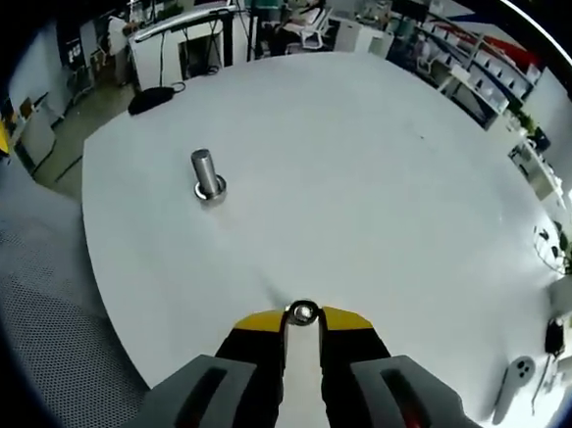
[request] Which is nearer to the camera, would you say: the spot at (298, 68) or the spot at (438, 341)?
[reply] the spot at (438, 341)
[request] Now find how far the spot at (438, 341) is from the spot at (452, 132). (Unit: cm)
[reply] 54.5 cm
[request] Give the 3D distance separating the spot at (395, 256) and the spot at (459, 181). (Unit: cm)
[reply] 26.1 cm
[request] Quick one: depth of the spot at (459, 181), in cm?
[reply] 30.3 cm
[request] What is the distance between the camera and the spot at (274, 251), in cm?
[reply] 20.5 cm
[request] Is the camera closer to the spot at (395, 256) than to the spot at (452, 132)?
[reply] yes
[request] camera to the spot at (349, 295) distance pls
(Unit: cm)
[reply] 18.8 cm
